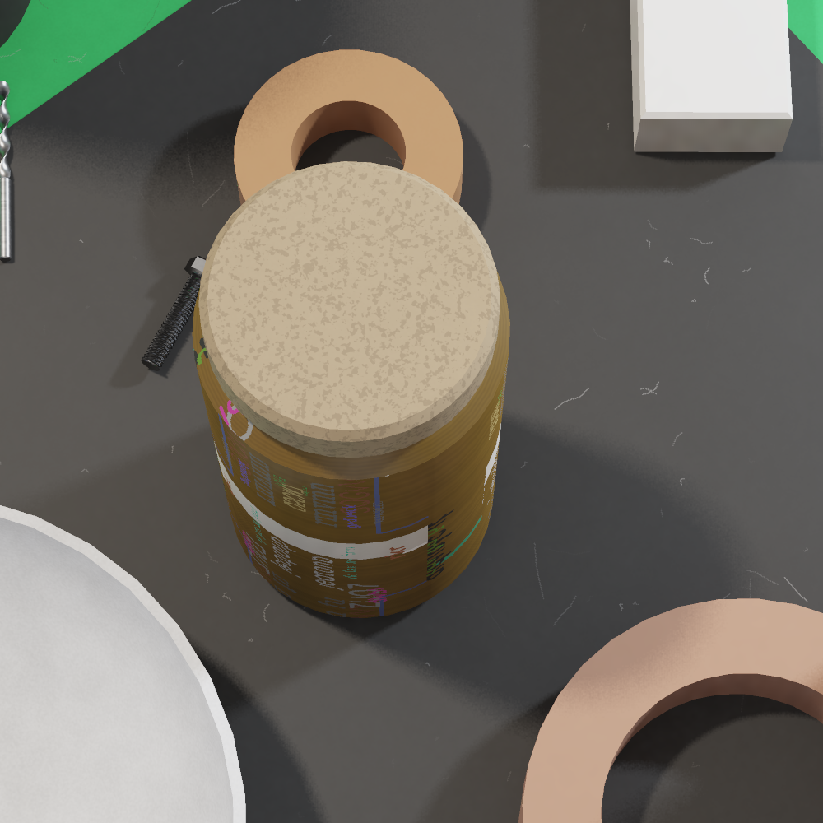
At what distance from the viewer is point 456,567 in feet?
2.189

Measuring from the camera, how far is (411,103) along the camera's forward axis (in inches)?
27.95

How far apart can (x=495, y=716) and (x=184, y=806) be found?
8.7 centimetres

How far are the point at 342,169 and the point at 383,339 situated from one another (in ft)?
0.135

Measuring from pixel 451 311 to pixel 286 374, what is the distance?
0.038 meters

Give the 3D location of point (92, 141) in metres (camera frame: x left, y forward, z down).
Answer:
(0.091, 0.727, -0.078)

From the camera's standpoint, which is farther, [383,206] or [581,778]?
[581,778]

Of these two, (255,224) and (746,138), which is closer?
(255,224)

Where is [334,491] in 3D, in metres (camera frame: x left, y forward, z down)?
(0.017, 0.569, 0.018)

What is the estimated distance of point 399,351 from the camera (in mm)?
548

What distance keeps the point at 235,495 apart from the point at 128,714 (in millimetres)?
72

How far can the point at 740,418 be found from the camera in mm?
700

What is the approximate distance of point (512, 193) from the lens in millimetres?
722

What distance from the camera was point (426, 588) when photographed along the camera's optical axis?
664 mm

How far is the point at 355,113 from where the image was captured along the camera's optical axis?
71.8 cm

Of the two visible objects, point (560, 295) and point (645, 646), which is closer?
point (645, 646)

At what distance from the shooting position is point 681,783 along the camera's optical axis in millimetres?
666
